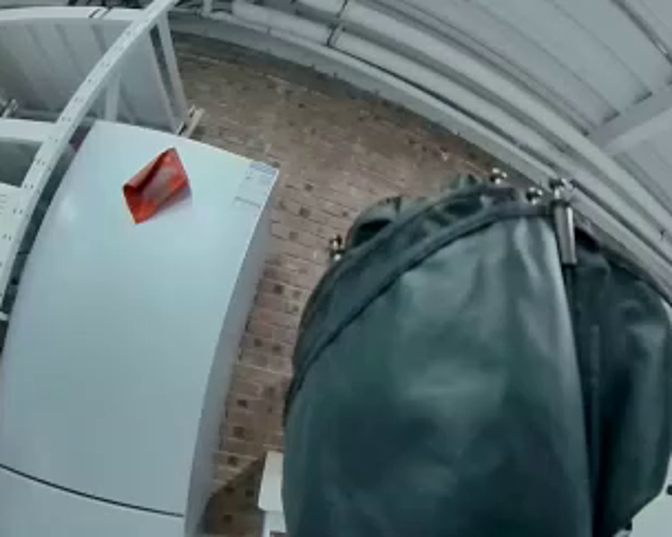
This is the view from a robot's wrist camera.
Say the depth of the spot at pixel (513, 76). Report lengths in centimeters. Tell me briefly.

Relative to the camera, the spot at pixel (513, 76) sits at a depth of 181.0 centimeters.

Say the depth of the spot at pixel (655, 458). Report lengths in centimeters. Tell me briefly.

Relative to the camera, the spot at pixel (655, 458) sits at a depth of 3.9 centimeters.

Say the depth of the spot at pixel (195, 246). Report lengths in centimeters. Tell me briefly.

Relative to the camera, the spot at pixel (195, 246) sits at a depth of 81.1 centimeters.

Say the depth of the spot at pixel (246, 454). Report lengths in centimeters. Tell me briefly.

Relative to the camera, the spot at pixel (246, 454) sits at a depth of 122.0 centimeters.

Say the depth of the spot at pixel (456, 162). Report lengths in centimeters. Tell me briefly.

Relative to the camera, the spot at pixel (456, 162) sits at a depth of 183.4 centimeters.

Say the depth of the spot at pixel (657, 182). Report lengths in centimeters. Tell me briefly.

Relative to the camera, the spot at pixel (657, 182) sits at a depth of 180.0 centimeters.

